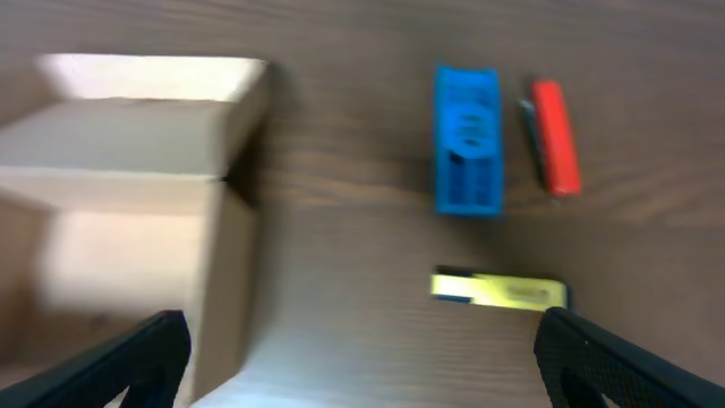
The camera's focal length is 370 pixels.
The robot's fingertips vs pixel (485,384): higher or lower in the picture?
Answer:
higher
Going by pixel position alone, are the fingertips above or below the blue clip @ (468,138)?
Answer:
below
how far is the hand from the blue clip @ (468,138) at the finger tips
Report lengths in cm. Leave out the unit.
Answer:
26.5
